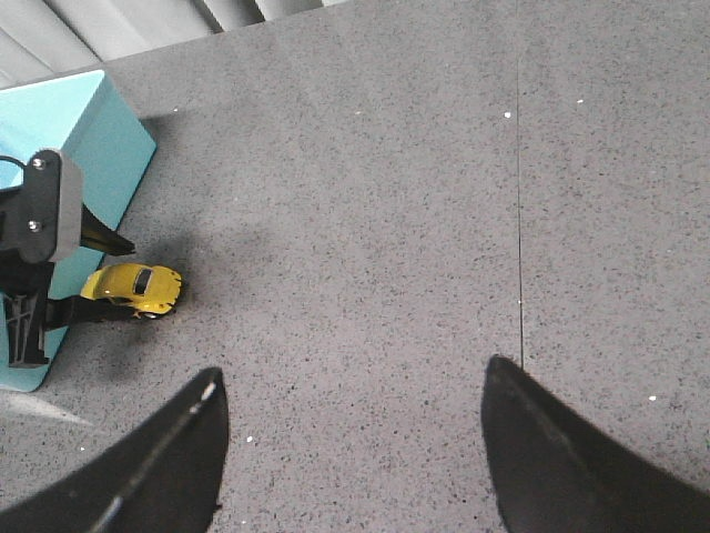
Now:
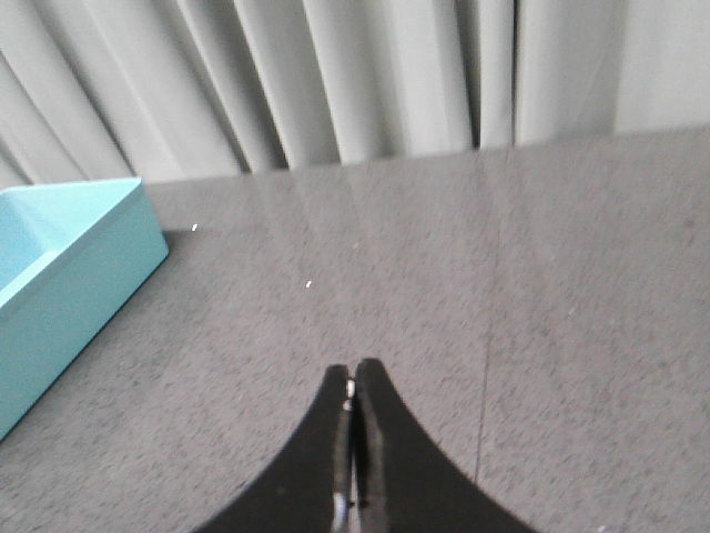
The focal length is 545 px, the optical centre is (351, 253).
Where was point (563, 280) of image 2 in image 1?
[594, 128]
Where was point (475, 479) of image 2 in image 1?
[522, 361]
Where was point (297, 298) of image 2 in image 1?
[306, 183]
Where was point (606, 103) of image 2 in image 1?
out of view
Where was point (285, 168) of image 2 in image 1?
[260, 20]
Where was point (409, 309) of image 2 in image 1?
[429, 183]
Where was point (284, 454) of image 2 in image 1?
on the gripper
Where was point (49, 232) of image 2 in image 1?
[22, 138]
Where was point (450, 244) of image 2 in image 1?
[464, 98]
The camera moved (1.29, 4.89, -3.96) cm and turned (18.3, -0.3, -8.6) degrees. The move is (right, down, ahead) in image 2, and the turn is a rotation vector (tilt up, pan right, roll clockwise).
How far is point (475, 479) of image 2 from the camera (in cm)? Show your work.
Match in image 1: (522, 361)
Lens distortion: small
Corrected for the turn = (522, 361) rotated by (-18.3, 0.3, 8.6) degrees = (514, 591)
Shift in y = 591 - 479 = 112 px
Pixels from centre = 591 - 253 = 338 px
Depth = (focal length * move down - pixels from centre * move ahead) / shift = (545 * 4.89 - 338 * (-3.96)) / 112 = (2665.05 - (-1338.48)) / 112 = 4003.53 / 112 = 35.7 cm
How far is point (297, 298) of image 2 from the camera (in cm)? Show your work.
Match in image 1: (306, 183)
Lens distortion: small
Corrected for the turn = (306, 183) rotated by (-18.3, 0.3, 8.6) degrees = (306, 352)
Shift in y = 352 - 298 = 54 px
Pixels from centre = 352 - 253 = 99 px
Depth = (focal length * move down - pixels from centre * move ahead) / shift = (545 * 4.89 - 99 * (-3.96)) / 54 = (2665.05 - (-392.04)) / 54 = 3057.09 / 54 = 56.6 cm
